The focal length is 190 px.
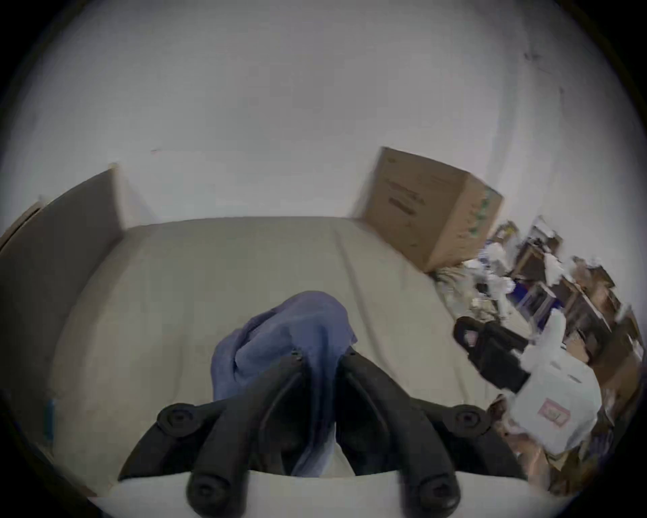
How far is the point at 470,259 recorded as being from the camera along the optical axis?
0.95m

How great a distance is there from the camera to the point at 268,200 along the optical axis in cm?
97.8

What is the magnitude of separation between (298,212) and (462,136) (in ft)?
4.84

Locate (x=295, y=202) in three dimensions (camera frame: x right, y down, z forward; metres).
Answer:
(-0.162, -0.325, 1.039)

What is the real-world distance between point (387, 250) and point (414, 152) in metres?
0.75

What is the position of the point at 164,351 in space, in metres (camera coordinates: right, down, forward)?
(-0.376, 0.217, 0.316)

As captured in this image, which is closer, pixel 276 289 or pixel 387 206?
pixel 276 289

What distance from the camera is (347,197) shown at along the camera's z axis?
44.69 inches

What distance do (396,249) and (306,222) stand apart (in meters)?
0.52

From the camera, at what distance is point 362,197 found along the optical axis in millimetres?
1168

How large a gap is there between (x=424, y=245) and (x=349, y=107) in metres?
0.81

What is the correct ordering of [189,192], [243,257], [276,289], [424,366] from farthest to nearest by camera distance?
[189,192]
[243,257]
[276,289]
[424,366]

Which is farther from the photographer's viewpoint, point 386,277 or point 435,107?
point 435,107

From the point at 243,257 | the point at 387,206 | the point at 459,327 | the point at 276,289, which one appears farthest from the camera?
the point at 387,206

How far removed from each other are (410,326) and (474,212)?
2.078 ft

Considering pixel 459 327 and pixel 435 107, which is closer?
pixel 459 327

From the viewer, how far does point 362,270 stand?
2.445 feet

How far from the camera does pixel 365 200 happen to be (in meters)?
1.19

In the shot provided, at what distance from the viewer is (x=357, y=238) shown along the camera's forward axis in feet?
3.23

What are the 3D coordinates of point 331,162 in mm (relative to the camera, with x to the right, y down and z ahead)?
(42, -538, 967)

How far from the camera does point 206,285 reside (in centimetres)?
52.5

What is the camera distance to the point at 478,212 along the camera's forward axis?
0.72 meters

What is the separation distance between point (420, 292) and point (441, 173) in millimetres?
523
